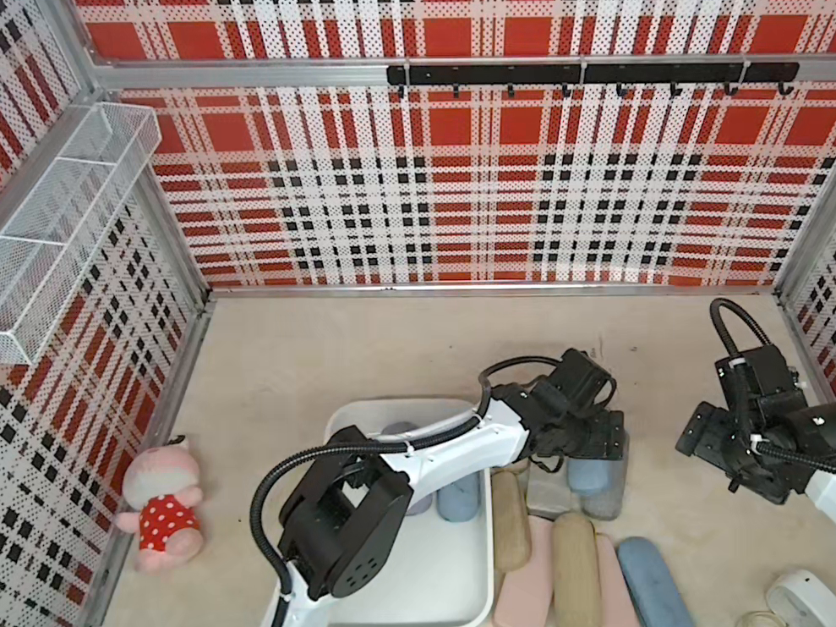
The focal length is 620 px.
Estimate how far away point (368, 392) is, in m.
1.084
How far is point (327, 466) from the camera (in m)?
0.550
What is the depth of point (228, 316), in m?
1.217
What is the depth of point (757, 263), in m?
1.231
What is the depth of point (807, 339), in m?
1.203
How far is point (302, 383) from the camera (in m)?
1.102
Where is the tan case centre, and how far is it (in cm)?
(576, 548), 83.0 cm
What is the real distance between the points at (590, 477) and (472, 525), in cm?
18.8
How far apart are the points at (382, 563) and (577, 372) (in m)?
0.314
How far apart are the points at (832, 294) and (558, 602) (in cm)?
76.6
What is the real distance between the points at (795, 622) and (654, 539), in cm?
20.1
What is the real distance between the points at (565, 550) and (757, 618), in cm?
27.3
